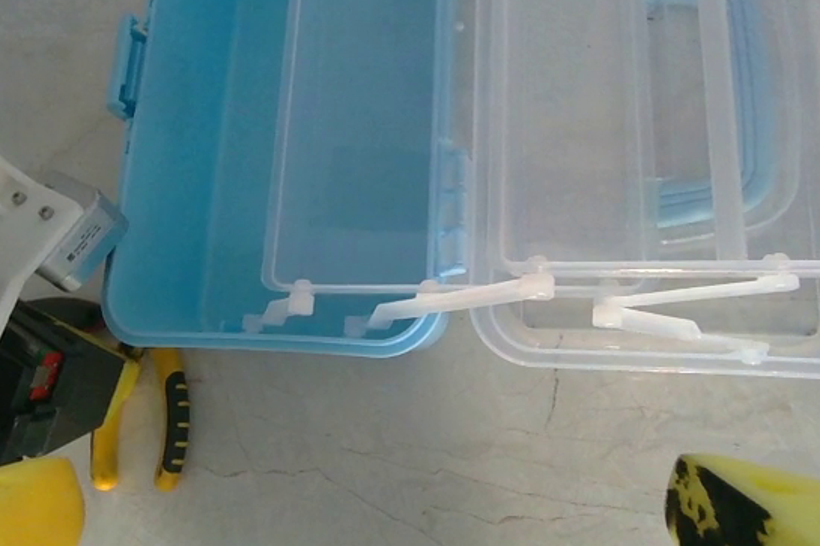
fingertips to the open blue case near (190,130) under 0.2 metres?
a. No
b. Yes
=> a
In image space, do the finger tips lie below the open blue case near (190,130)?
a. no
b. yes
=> b
